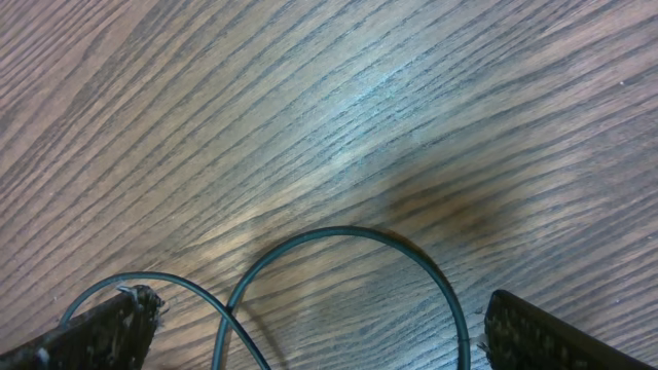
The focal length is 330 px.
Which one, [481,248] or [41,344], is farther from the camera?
[481,248]

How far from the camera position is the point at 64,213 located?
0.603ft

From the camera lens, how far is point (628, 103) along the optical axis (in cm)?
12.2

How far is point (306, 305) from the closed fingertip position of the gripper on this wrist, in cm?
6.5

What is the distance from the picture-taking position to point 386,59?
0.460ft

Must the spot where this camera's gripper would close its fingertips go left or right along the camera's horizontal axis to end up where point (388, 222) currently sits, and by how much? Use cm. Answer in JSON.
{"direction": "right", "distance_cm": 2.7}

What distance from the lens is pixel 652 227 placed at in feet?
0.404

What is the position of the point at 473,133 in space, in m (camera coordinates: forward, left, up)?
(0.135, -0.060, 0.020)

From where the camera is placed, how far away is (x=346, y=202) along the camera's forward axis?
148mm

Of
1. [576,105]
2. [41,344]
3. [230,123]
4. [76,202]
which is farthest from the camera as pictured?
[76,202]

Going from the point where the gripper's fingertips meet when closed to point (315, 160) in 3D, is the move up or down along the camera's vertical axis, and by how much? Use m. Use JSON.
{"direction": "up", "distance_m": 0.045}

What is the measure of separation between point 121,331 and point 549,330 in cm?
9.4

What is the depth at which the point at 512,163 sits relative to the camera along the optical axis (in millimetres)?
132

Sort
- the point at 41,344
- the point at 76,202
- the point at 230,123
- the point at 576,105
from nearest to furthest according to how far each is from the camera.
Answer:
the point at 41,344
the point at 576,105
the point at 230,123
the point at 76,202

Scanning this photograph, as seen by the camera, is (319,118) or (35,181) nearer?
(319,118)

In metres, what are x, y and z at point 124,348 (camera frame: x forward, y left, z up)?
(0.078, 0.047, -0.039)

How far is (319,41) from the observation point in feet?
0.479

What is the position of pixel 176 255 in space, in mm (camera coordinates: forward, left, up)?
(169, 76, -37)

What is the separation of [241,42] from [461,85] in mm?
99

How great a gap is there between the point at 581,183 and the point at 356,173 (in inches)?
3.44

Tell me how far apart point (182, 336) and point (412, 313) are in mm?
118

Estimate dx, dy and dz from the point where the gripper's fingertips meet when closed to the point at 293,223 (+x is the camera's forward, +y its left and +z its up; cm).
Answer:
(5.9, 1.5, 1.6)

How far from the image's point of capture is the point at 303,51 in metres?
0.148

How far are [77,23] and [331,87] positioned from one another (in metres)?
0.142

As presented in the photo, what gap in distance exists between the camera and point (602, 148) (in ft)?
0.409
